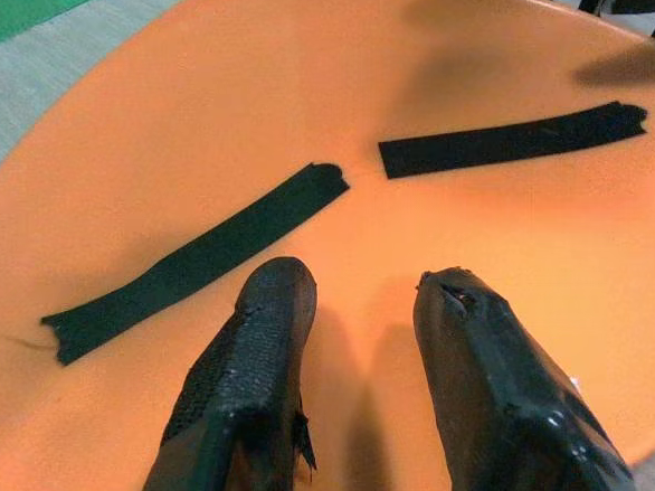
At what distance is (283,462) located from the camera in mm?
66

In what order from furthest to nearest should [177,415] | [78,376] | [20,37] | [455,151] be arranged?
[20,37] > [455,151] > [78,376] > [177,415]

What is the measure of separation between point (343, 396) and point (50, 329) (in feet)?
0.260

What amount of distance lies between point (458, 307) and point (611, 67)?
14.1 cm

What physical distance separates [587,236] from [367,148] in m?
0.072

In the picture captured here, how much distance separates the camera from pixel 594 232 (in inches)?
5.03

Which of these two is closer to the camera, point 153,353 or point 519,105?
point 153,353

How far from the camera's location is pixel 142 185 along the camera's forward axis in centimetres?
14.9

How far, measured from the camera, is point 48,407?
0.106 m

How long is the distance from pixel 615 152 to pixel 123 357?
0.156m

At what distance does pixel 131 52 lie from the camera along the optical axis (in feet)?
0.618

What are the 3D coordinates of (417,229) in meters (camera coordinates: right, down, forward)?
(0.026, -0.005, 0.133)

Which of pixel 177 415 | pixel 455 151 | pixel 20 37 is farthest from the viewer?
pixel 20 37

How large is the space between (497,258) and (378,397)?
52 millimetres

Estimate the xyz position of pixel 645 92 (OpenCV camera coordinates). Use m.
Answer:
(0.109, -0.052, 0.156)

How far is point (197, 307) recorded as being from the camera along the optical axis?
0.122 meters

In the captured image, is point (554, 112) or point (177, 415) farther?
point (554, 112)

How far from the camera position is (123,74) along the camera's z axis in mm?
181

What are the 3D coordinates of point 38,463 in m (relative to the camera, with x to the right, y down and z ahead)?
(-0.063, 0.048, 0.098)

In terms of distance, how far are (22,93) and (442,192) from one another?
203mm

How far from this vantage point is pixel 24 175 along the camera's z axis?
15.0 cm

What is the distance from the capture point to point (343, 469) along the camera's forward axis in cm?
9.4
